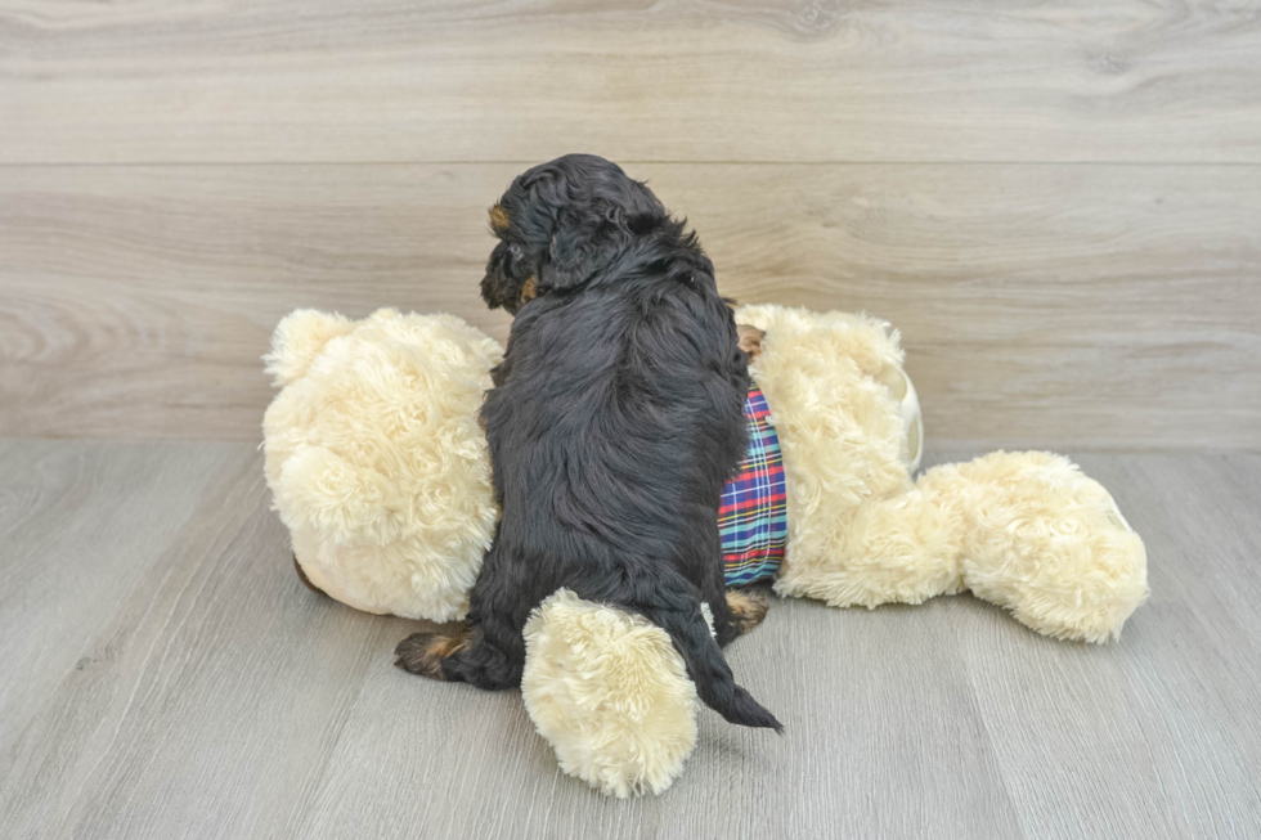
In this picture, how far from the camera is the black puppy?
64 centimetres
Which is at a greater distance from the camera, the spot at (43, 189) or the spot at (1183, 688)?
the spot at (43, 189)
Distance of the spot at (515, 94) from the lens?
83 centimetres
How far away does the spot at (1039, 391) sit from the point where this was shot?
90 centimetres
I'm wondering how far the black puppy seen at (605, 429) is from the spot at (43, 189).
48 centimetres
